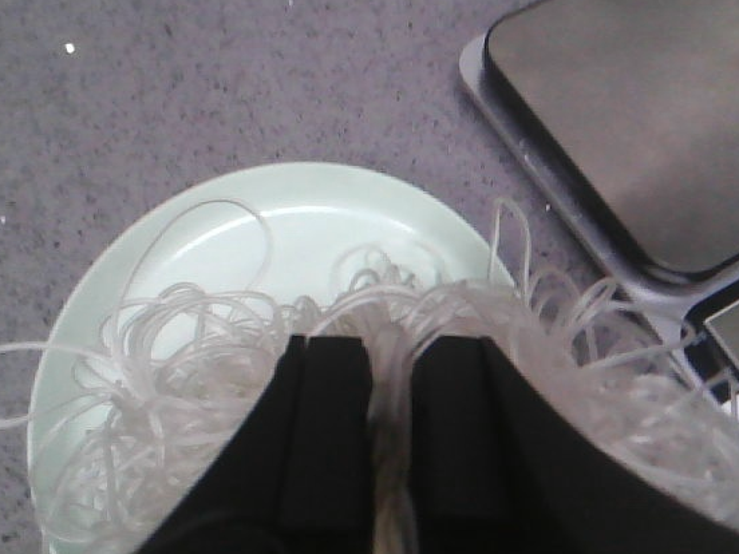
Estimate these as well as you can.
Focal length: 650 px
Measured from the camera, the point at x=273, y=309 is 26.3 centimeters away.
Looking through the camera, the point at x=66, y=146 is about 31.5 centimeters away.
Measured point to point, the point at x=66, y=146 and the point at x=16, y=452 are 14.1 centimeters apart.
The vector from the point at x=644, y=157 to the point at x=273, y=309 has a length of 15.9 centimeters.
